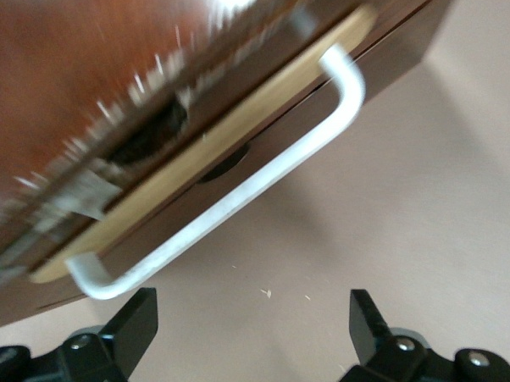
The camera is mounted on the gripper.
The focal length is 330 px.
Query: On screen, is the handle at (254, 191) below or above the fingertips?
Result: Above.
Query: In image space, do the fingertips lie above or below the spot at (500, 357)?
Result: Above.
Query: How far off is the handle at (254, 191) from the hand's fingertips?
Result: 6.1 centimetres.
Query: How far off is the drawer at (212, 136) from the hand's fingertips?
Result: 8.6 centimetres.
